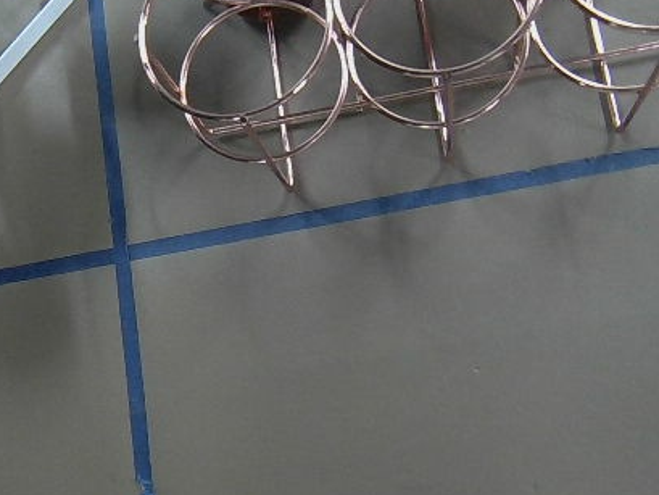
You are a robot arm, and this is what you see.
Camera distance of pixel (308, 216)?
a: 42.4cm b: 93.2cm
a
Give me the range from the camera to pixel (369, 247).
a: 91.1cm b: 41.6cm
b
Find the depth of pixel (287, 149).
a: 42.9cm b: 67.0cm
a
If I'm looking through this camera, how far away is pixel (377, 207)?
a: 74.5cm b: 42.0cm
b
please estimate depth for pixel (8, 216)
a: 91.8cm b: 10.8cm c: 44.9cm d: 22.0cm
c
